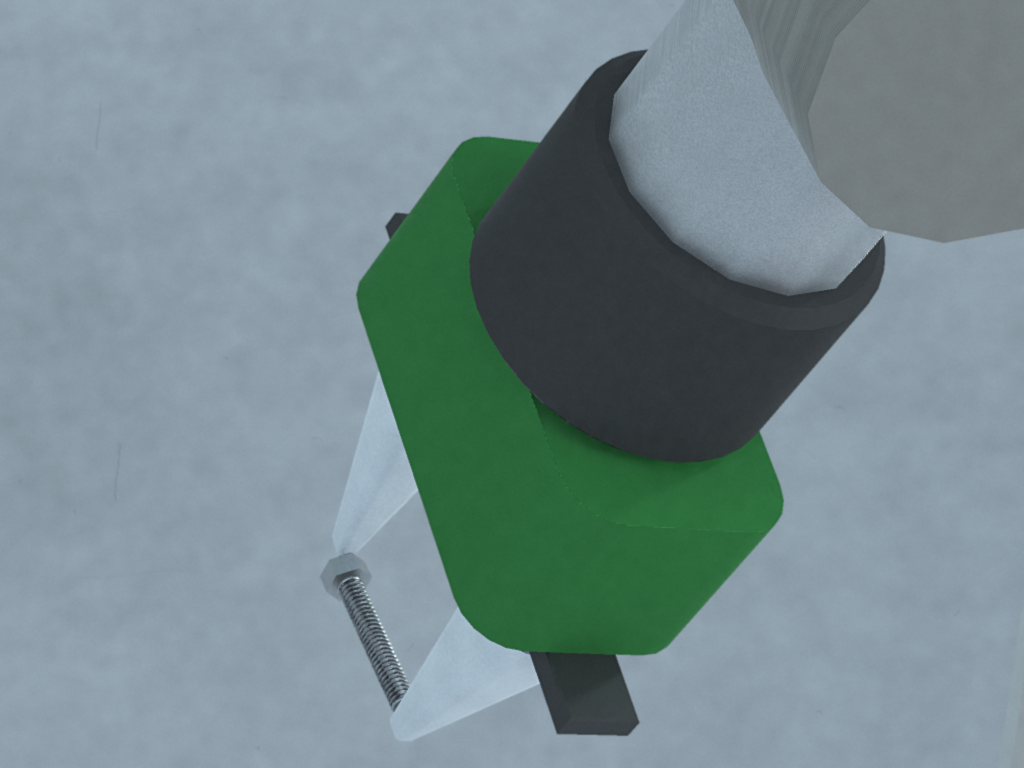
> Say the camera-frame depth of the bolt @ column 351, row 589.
96 cm
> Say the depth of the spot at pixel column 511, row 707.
259 cm
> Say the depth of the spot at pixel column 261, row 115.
298 cm
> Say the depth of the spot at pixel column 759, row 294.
83 cm
